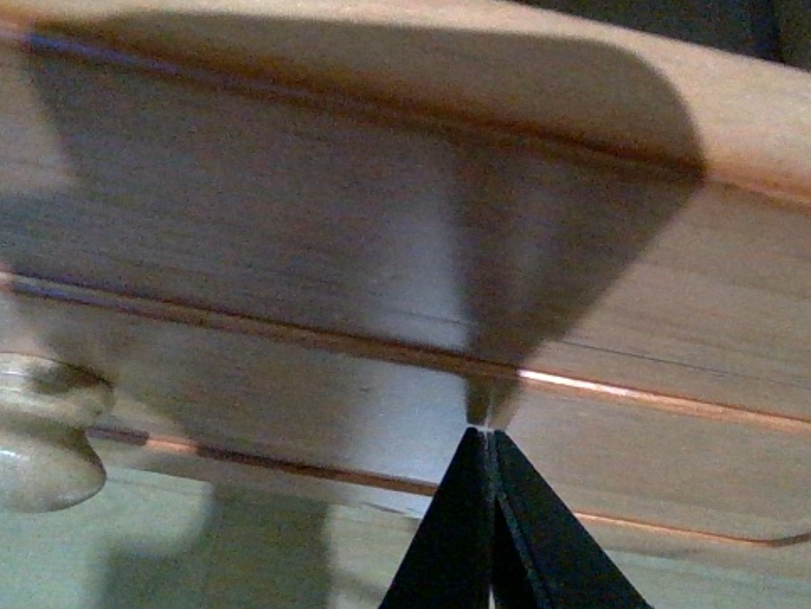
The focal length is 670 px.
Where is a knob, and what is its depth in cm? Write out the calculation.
Location: (14, 433)
Endpoints: (5, 508), (30, 355)
Size in the image = sqrt((30 - 5)**2 + (508 - 355)**2) = 155 px
Real size ~ 2.3 cm
Distance from the camera = focal length * real size / size in the image = 670 * 2.3 / 155 = 9.9 cm
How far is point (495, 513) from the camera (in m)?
0.08
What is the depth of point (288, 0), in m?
0.06
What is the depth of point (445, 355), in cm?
8.7
